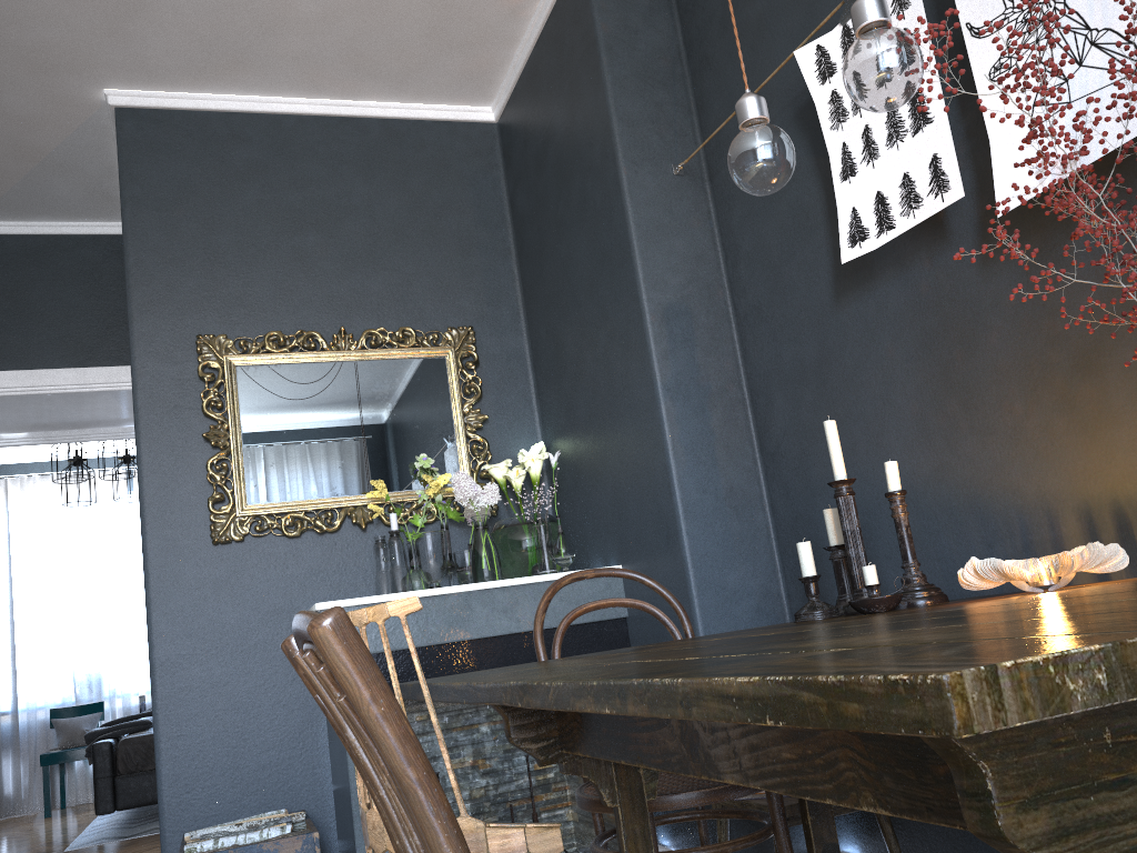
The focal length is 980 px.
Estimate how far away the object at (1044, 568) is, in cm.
160.4
